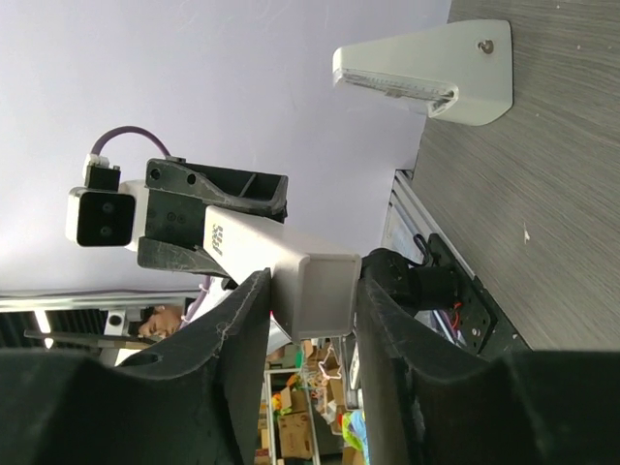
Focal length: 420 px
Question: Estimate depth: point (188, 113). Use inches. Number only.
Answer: 28

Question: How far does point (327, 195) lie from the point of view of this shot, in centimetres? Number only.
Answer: 85

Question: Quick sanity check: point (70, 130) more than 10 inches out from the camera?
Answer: Yes.

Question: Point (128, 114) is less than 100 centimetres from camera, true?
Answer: Yes.

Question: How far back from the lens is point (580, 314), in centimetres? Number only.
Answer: 37

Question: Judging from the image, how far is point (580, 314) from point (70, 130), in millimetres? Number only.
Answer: 771

